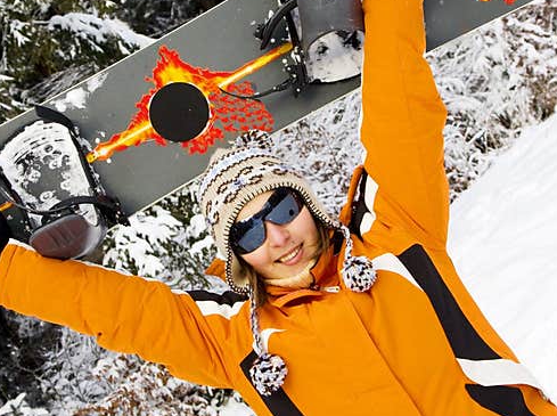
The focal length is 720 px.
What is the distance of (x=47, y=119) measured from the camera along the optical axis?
3089 millimetres

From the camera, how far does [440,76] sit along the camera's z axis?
305 inches

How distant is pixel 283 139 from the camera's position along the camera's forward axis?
7.45 metres

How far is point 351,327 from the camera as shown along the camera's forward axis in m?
1.83

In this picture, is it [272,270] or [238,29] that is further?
[238,29]

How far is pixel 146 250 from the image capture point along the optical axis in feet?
16.3

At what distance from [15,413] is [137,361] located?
1.01m

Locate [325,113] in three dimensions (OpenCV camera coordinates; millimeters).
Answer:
(496, -1015, 7706)

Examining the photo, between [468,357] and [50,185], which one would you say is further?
[50,185]

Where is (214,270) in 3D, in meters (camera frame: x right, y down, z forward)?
(-0.19, 0.18, 2.13)

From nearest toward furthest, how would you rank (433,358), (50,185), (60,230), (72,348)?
(433,358)
(60,230)
(50,185)
(72,348)

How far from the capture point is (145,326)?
6.66ft

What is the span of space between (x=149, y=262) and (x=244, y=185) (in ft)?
10.00

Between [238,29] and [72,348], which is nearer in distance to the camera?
[238,29]

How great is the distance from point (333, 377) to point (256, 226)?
0.44 metres

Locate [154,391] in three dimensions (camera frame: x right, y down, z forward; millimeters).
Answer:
(-987, 1450, 5715)

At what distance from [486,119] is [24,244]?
19.0 ft

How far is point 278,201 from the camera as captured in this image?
1943mm

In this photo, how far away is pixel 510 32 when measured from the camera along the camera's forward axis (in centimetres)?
733

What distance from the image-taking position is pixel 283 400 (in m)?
1.90

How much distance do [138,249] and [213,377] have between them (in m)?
2.95

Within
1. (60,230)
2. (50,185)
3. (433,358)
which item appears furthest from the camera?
(50,185)

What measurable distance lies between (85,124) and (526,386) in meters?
2.21
